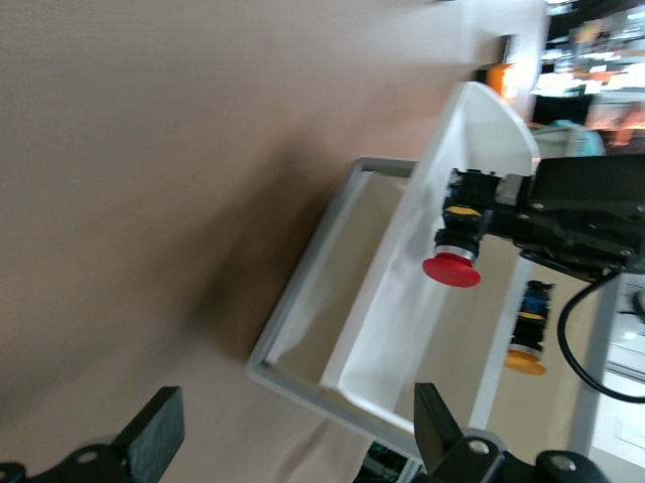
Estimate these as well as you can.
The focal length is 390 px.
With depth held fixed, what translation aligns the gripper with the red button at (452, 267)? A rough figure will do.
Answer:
4 in to the right, 2 in up
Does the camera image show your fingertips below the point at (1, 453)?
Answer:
no
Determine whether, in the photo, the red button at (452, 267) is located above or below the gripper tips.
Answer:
above
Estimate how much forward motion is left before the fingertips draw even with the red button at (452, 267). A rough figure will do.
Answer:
~4 in
